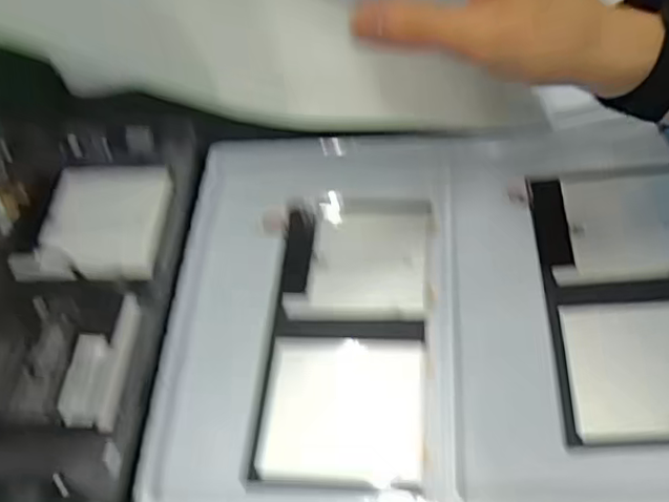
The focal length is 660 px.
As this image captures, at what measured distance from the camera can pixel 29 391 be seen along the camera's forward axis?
367mm

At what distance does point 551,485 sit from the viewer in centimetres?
30.3

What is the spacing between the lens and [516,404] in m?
0.336

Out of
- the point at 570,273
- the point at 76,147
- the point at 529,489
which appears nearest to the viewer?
the point at 529,489

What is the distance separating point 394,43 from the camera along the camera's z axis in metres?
0.286

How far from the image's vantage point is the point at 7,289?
406mm

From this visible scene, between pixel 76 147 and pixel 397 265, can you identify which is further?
pixel 76 147

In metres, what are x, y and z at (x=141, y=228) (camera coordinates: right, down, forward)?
(-0.116, -0.013, 0.416)

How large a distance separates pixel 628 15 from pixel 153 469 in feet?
1.090

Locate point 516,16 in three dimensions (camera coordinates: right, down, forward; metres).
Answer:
(0.082, -0.106, 0.293)

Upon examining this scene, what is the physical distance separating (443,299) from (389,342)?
41 mm

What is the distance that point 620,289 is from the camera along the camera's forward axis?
0.358 m

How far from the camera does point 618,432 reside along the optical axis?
317 mm

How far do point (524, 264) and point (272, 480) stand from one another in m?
0.185

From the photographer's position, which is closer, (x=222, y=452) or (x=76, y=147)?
(x=222, y=452)

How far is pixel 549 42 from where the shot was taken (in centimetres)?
30.0

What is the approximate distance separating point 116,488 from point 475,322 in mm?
205

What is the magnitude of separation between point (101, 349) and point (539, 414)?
0.240 metres

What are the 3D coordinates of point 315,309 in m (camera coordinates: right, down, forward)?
(-0.010, 0.034, 0.383)

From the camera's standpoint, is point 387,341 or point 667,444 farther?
point 387,341

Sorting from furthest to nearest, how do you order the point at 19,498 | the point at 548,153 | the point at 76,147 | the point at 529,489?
the point at 76,147, the point at 548,153, the point at 19,498, the point at 529,489

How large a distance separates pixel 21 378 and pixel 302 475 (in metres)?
0.163

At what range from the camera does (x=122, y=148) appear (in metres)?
0.457
